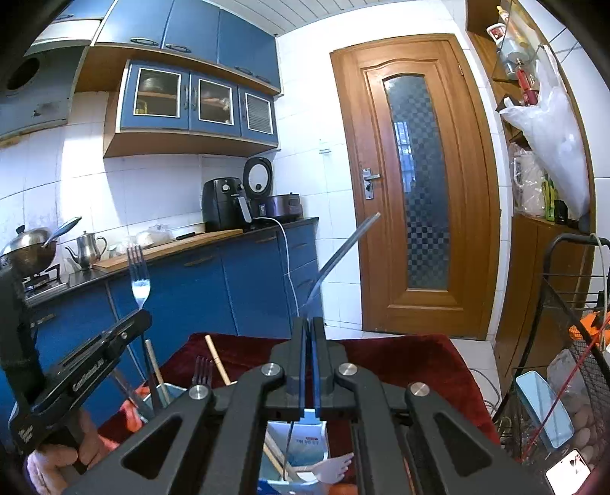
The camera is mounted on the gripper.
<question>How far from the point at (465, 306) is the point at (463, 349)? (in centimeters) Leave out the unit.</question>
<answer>26.0</answer>
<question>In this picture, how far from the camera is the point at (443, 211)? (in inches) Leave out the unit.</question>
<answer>42.9</answer>
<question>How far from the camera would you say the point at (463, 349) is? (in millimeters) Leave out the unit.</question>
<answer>1087</answer>
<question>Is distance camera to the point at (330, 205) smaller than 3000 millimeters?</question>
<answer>yes</answer>
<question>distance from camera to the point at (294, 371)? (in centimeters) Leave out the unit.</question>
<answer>8.1</answer>
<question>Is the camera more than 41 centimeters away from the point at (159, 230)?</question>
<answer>yes</answer>
